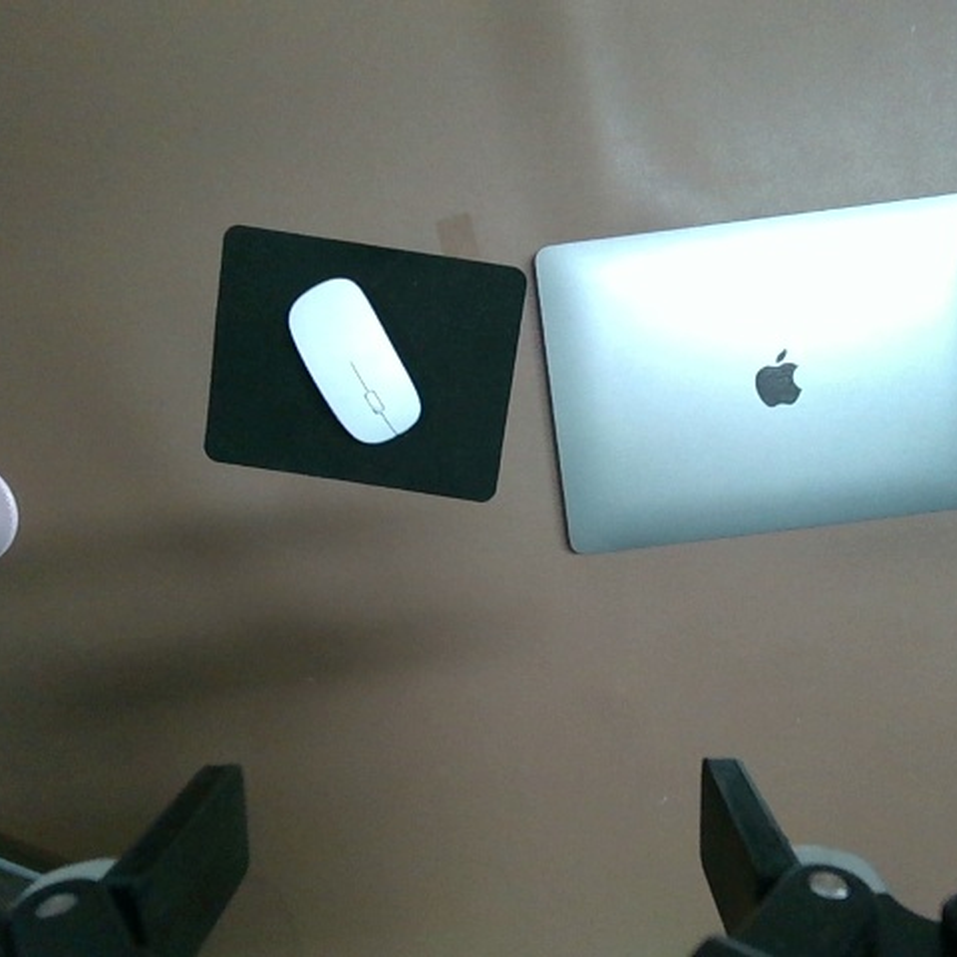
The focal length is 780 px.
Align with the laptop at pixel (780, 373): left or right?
Right.
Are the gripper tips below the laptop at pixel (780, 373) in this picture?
Yes.
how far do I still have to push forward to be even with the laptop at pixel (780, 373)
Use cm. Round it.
37 cm.
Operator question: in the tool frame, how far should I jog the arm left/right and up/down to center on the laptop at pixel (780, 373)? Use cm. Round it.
Right: 18 cm; up: 11 cm.
